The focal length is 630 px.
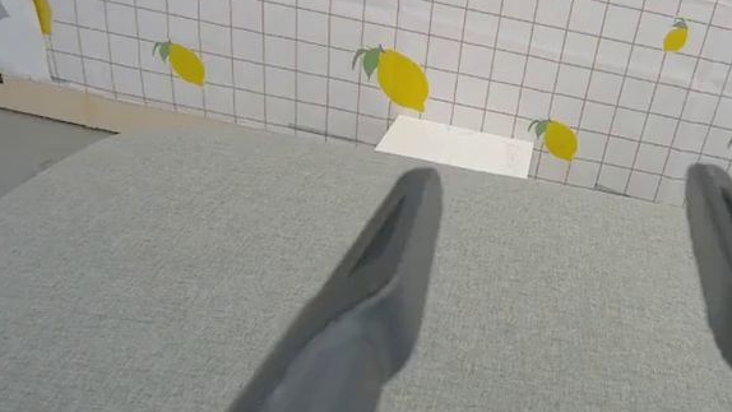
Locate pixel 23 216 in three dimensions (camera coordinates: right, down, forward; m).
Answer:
(-0.190, 0.004, 0.414)

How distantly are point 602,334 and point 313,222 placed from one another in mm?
181

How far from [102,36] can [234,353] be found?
933 mm

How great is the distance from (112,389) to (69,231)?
131mm

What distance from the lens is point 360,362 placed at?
8.0cm

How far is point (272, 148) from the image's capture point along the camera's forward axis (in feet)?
1.59

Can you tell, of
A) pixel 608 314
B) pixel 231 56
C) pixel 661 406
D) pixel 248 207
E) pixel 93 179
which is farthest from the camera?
pixel 231 56

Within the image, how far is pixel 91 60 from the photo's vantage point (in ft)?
3.72

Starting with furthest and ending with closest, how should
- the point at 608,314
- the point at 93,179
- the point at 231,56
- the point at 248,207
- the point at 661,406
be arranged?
the point at 231,56 → the point at 93,179 → the point at 248,207 → the point at 608,314 → the point at 661,406

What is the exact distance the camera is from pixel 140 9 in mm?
1050

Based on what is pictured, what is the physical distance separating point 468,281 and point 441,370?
6.5 cm

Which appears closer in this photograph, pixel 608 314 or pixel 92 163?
pixel 608 314

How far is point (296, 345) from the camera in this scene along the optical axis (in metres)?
0.08

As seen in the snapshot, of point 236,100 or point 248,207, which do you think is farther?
point 236,100

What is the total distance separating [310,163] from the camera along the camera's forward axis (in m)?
0.46

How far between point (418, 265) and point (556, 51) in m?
0.85

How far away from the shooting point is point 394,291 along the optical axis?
3.34 inches

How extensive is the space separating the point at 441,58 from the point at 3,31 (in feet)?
2.38

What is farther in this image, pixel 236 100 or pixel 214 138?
pixel 236 100

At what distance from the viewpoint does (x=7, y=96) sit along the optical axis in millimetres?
1235

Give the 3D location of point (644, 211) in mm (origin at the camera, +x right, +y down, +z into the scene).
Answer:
(203, 6, 432)

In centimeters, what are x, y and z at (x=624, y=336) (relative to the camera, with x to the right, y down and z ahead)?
(13.1, 6.9, 30.7)

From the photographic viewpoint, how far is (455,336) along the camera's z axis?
0.31m
